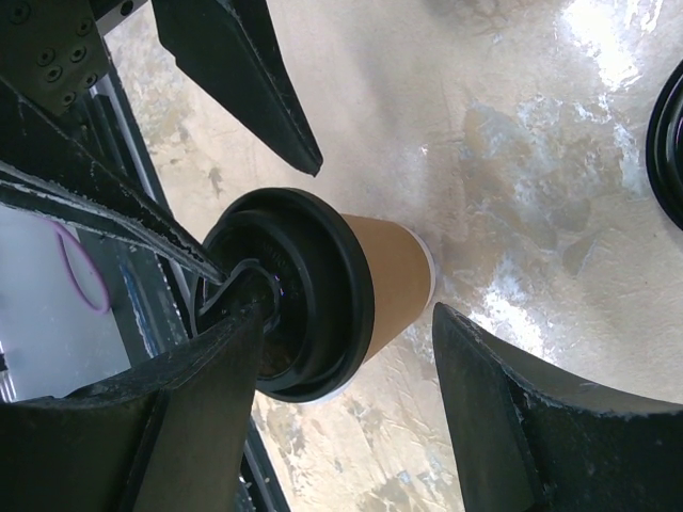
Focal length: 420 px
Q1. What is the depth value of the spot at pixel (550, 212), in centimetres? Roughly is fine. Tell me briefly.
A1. 20 cm, roughly.

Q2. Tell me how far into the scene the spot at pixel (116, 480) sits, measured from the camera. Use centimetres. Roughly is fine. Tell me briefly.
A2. Estimated at 6 cm.

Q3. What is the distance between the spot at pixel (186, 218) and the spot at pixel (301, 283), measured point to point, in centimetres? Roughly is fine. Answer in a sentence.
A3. I get 26 cm.

